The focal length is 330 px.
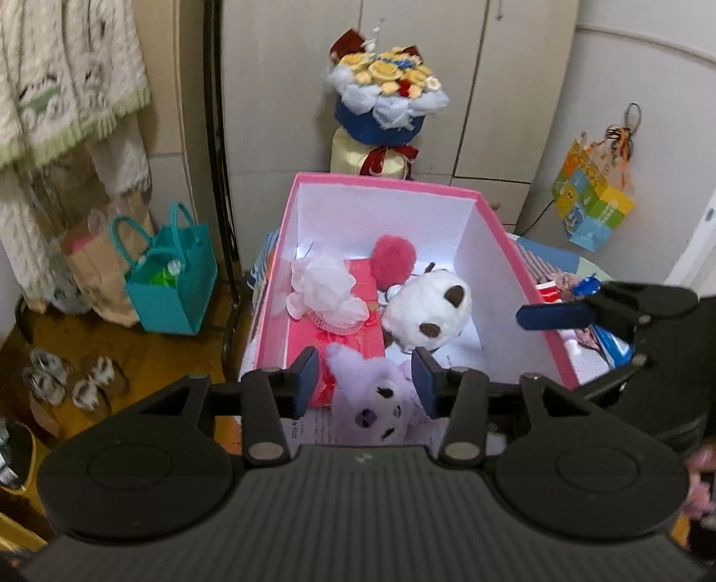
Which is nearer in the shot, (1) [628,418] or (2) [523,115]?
(1) [628,418]

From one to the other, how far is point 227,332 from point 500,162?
1.030 metres

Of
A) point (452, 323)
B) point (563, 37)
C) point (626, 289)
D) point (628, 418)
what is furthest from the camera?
point (563, 37)

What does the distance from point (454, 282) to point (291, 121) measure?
2.425ft

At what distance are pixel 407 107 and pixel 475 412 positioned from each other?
2.077ft

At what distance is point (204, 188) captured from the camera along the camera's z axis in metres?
1.075

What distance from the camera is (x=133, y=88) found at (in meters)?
0.619

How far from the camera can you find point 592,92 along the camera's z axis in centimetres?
73.7

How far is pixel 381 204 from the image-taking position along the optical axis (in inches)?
14.01

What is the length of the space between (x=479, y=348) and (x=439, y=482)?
0.294 m

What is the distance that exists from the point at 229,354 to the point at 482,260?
0.795 m

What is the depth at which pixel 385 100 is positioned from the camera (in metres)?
0.576

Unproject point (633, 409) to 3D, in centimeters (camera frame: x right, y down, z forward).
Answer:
(9.7, 4.8, 8.2)

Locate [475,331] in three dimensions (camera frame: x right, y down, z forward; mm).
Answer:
(121, 59, 338)

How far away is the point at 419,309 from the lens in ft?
0.924

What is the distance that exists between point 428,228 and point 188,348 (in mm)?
969

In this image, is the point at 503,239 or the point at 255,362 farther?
the point at 503,239

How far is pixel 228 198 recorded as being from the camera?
3.143 feet

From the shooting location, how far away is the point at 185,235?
89.5 centimetres

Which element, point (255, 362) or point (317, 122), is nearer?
point (255, 362)

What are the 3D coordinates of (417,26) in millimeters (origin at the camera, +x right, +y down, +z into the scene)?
(147, -657, 690)

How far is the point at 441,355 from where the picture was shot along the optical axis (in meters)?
0.315

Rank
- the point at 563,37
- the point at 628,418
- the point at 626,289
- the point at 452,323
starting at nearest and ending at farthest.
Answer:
the point at 628,418, the point at 626,289, the point at 452,323, the point at 563,37
